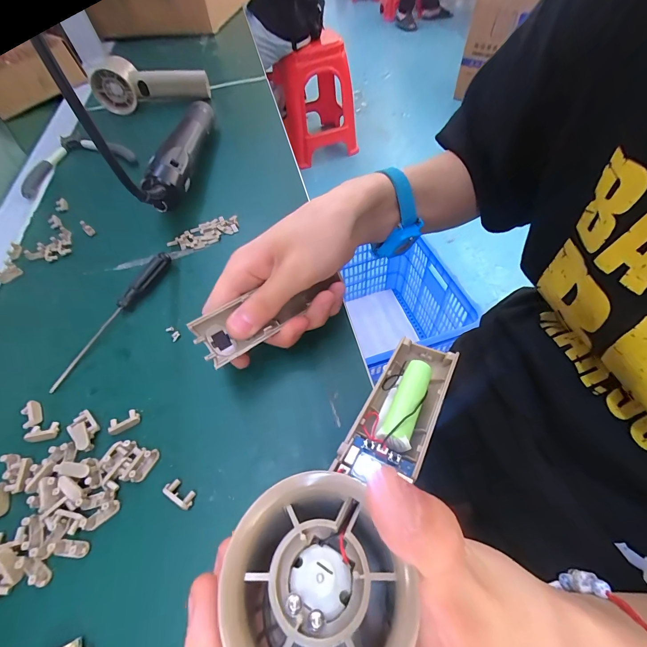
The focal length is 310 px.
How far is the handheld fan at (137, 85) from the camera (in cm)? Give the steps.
Edges: (88, 77), (210, 98)
Actual span across the view ~ 19.1 cm
Span in pixels = sqrt((210 - 88)**2 + (98 - 77)**2) = 124 px
Distance from the camera = focal length * actual span / span in pixels = 310 * 19.1 / 124 = 47.8 cm
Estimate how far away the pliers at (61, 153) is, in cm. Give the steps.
Edges: (20, 191), (133, 152)
Actual span across the view ~ 15.4 cm
Span in pixels = sqrt((133 - 20)**2 + (191 - 152)**2) = 120 px
Distance from the camera = focal length * actual span / span in pixels = 310 * 15.4 / 120 = 39.8 cm
